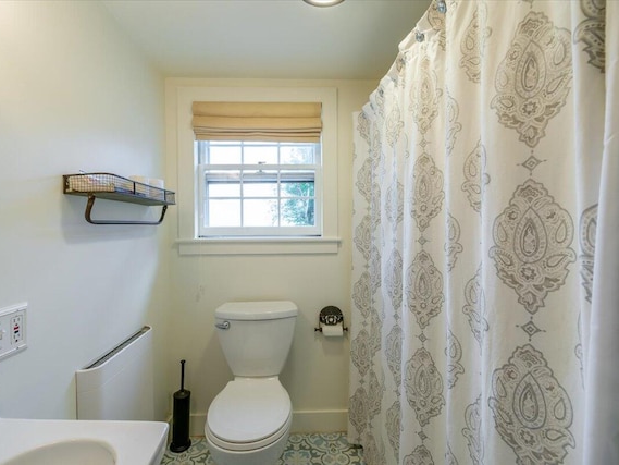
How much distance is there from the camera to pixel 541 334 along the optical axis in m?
0.58

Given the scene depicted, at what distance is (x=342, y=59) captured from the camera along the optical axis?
5.44 ft

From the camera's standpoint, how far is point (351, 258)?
1825mm

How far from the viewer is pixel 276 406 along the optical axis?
54.0 inches

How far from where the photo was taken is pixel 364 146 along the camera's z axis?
173 cm

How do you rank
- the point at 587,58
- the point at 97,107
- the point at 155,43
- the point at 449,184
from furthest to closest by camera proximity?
the point at 155,43
the point at 97,107
the point at 449,184
the point at 587,58

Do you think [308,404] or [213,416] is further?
[308,404]

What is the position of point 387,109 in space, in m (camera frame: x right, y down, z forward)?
(0.34, -0.54, 1.31)

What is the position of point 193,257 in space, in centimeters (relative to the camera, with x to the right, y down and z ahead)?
(-74, 16, 182)

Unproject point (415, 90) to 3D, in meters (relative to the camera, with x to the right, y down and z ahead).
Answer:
(0.36, -0.48, 1.02)

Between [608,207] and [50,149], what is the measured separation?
1362mm

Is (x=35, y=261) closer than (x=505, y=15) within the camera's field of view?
No

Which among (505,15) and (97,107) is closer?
(505,15)

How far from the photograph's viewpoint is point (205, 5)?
1.23 m

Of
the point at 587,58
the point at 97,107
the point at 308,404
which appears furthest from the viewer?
the point at 308,404

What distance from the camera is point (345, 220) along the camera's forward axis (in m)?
1.91

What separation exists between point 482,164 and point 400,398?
83 centimetres

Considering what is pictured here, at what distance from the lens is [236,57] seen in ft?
5.28

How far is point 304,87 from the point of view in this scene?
187 centimetres

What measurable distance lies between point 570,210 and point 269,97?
1.71 meters

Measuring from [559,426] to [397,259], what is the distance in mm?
667

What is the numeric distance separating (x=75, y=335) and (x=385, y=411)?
124 cm

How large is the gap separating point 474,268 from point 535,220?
0.20 m
